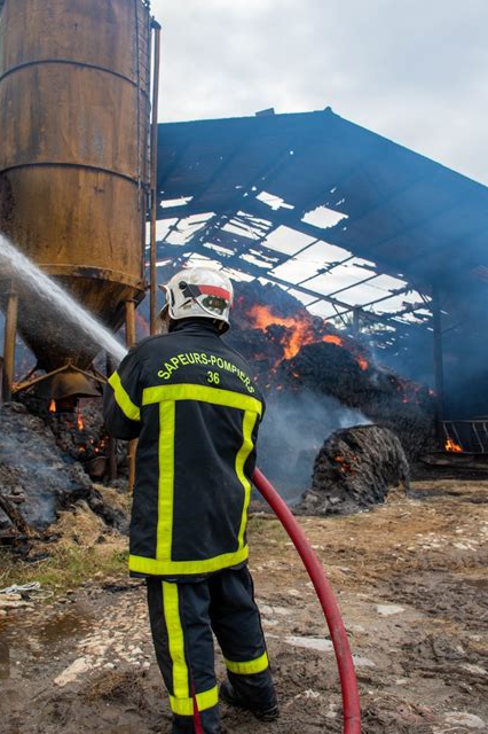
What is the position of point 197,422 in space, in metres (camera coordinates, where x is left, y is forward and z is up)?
(0.17, 1.91, -0.20)

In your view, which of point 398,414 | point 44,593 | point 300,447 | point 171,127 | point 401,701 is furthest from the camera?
point 398,414

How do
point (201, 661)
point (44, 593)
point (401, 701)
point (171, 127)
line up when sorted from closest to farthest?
point (201, 661) → point (401, 701) → point (44, 593) → point (171, 127)

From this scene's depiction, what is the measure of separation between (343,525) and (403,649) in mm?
3667

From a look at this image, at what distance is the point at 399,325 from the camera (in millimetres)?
18453

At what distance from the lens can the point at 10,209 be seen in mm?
5708

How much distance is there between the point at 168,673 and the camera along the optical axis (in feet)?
5.91

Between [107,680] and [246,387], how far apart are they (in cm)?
142

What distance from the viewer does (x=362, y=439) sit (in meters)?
8.56

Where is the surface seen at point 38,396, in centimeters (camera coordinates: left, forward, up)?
(241, 615, -34)

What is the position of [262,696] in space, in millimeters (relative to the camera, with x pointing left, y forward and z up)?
(-73, 2010, -1267)

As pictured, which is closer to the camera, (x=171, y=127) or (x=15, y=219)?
(x=15, y=219)

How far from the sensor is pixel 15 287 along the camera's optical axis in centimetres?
557

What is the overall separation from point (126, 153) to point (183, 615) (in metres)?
5.46

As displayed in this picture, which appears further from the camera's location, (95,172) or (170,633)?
(95,172)

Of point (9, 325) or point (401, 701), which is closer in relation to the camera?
point (401, 701)

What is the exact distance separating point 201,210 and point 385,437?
22.3 ft

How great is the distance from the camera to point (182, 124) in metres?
8.75

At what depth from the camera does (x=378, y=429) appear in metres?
9.10

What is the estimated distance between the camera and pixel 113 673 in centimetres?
234

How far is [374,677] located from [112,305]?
477cm

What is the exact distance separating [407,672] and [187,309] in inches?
76.3

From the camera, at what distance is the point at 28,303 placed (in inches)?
227
